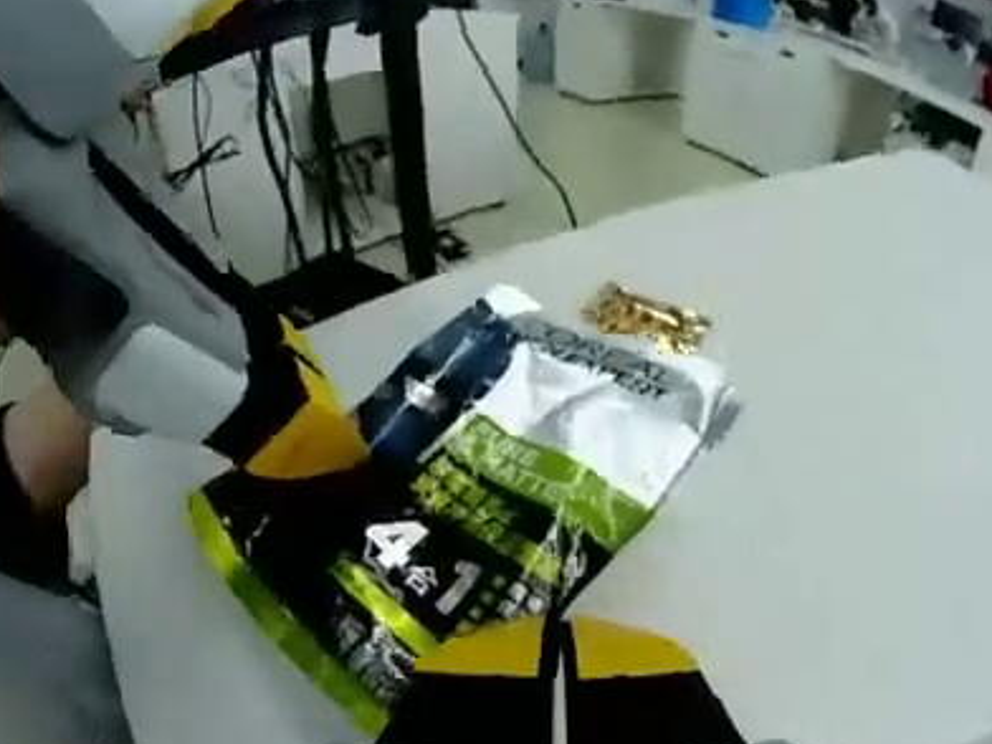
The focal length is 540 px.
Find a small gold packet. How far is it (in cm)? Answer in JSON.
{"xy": [621, 312], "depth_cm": 29.2}
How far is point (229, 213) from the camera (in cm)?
131.0
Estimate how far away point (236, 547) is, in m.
0.13
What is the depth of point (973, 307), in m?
0.34
